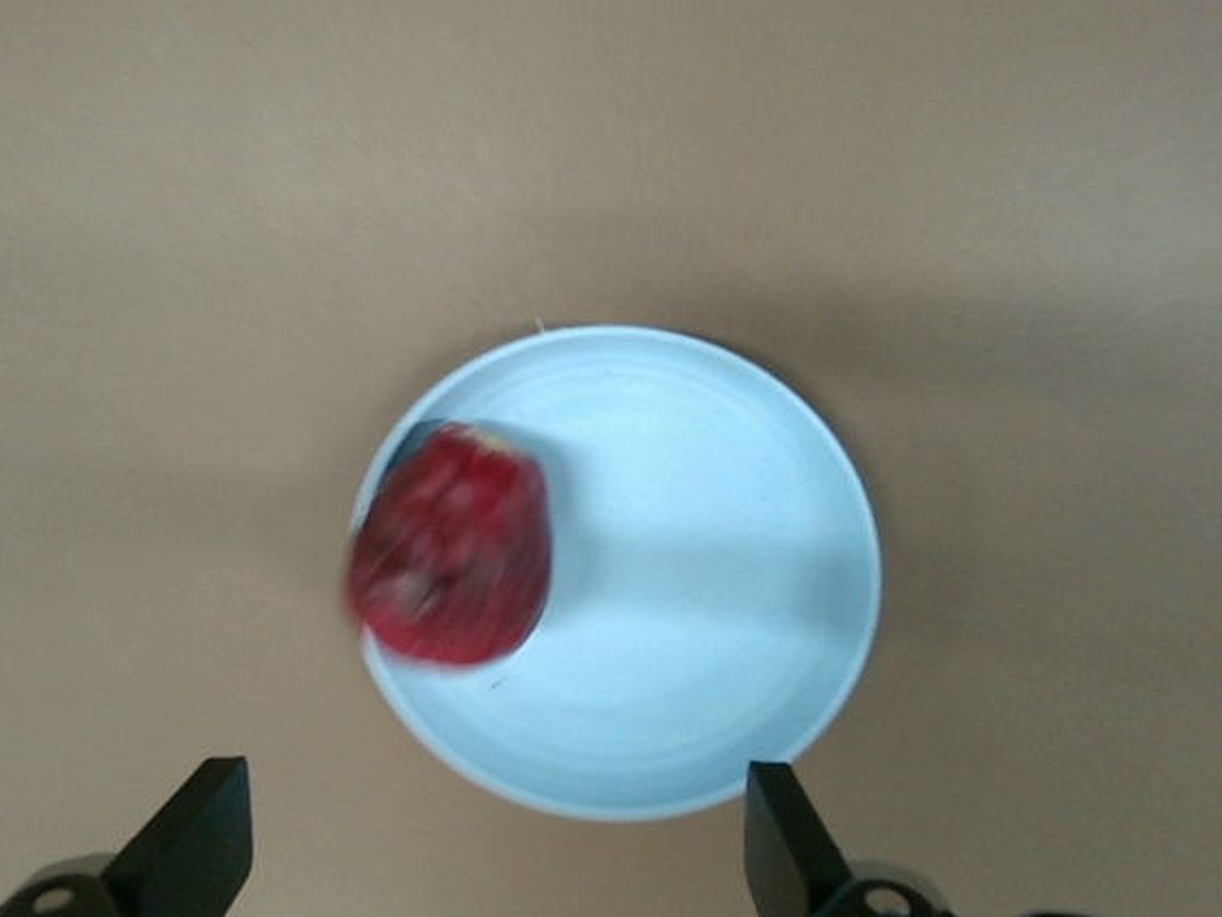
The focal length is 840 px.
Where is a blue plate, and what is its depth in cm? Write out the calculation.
Location: (700, 644)
Opposite edges: (616, 328), (616, 818)
Span in pixels = 818 - 328 = 490 px
Real span ≈ 19.8 cm
Distance from the camera = focal length * real span / span in pixels = 840 * 19.8 / 490 = 33.9 cm
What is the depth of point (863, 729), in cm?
35.1
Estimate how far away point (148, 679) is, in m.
0.375
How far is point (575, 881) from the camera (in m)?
0.385
